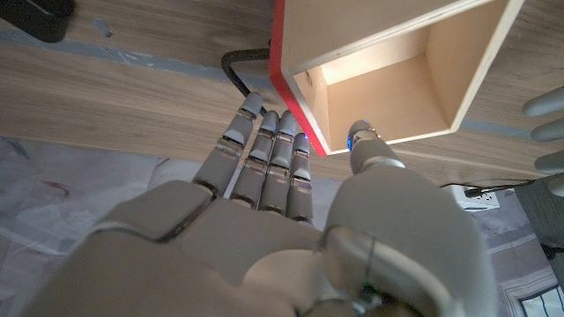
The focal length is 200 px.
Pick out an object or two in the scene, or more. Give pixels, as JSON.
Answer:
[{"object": "dark cable", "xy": [228, 63]}]

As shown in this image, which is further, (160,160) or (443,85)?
(160,160)

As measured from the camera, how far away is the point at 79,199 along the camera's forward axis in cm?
38.1

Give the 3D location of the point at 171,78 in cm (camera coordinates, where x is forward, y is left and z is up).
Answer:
(24.6, 14.3, 10.1)

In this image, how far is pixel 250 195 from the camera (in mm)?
107

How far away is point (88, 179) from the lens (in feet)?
1.307

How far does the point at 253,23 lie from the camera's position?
0.603 ft

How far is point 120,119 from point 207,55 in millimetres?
222

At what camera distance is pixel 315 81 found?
0.182 m

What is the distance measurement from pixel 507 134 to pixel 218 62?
45.1 cm

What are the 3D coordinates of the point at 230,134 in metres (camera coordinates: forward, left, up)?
(0.114, 0.032, 0.017)

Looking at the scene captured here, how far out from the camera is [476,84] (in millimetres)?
124

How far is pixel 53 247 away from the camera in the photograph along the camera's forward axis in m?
0.344

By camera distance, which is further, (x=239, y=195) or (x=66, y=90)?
(x=66, y=90)

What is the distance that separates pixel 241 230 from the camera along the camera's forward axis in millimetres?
65

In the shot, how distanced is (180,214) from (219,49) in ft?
0.644

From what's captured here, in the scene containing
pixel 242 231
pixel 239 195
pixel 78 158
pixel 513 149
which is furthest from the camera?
pixel 78 158

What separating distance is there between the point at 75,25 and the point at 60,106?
0.612 ft
